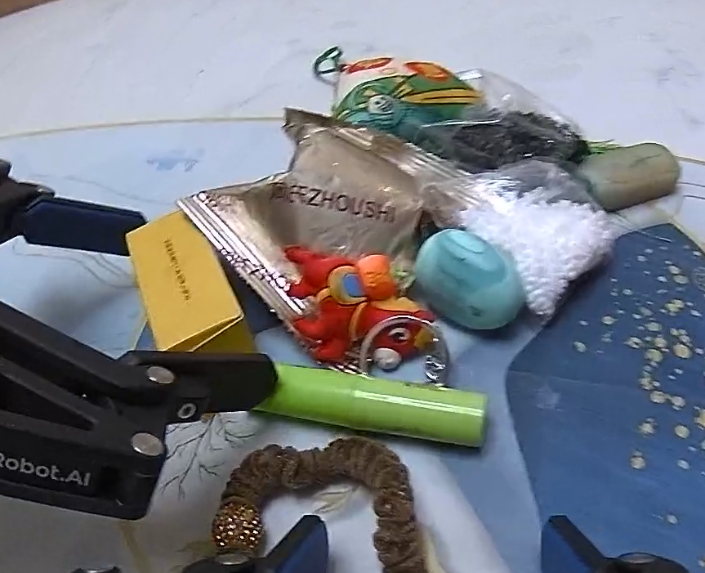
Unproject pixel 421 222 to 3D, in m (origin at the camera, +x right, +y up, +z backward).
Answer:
(0.025, 0.023, -0.221)

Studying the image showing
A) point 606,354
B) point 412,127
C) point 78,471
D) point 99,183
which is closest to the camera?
point 78,471

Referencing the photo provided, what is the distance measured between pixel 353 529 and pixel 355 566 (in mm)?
12

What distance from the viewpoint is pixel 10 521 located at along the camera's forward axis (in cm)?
18.6

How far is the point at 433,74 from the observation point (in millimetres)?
272

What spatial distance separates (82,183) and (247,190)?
6.23 inches

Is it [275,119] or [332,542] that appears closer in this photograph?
[332,542]

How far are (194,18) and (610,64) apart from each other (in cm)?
33.5

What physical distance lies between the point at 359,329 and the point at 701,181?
0.186 meters

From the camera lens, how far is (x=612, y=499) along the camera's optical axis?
0.163 meters

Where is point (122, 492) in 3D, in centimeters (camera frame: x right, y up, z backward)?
(-4.9, -4.1, -11.7)

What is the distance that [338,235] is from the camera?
213mm

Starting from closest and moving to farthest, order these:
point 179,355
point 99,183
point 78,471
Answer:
point 78,471 < point 179,355 < point 99,183

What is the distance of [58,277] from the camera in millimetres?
272

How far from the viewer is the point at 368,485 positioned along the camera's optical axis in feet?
0.549

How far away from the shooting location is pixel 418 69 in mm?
271

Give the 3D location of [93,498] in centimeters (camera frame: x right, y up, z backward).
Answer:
(-5.5, -4.1, -11.4)

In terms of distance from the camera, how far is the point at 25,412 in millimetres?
116

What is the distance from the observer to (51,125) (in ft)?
1.274

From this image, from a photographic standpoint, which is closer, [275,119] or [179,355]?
[179,355]

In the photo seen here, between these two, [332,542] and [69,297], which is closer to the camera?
[332,542]

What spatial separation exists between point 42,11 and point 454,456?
734 millimetres

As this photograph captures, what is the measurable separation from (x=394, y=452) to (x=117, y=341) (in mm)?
125
